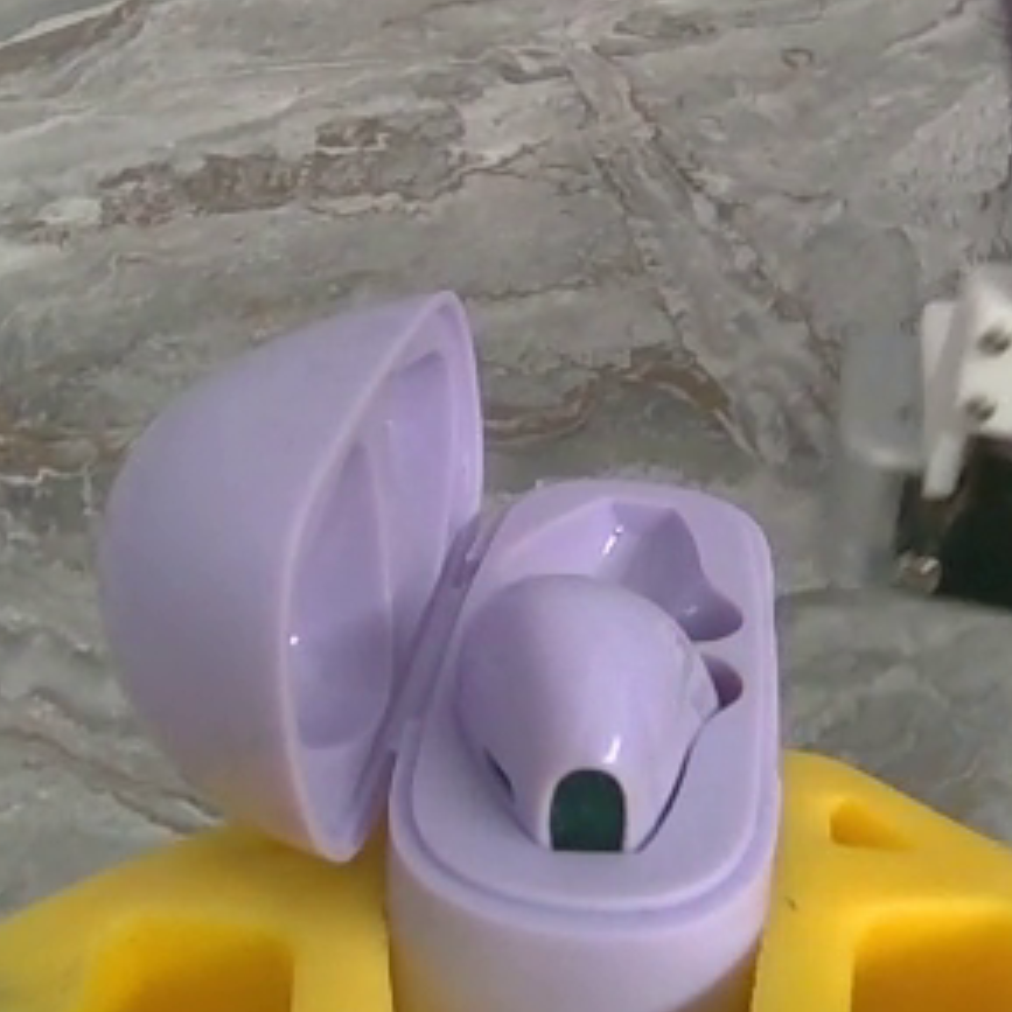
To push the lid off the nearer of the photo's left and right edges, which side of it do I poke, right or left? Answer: right
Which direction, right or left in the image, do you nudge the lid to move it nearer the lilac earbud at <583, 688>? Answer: right
